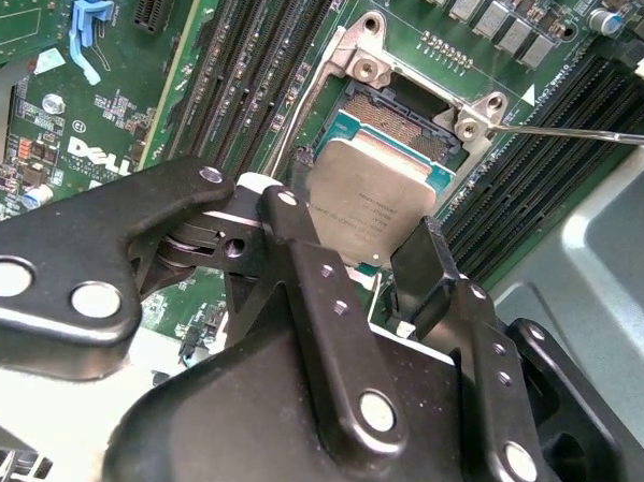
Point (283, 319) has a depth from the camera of 3 in.
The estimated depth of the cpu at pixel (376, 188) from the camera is 6 in.
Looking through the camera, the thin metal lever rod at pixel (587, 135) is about 5 in away.
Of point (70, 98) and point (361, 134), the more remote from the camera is point (70, 98).
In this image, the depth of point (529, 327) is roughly 5 in.
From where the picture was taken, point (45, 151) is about 7 in away.
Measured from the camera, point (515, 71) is 6 in away.
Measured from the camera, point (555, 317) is 7 in away.
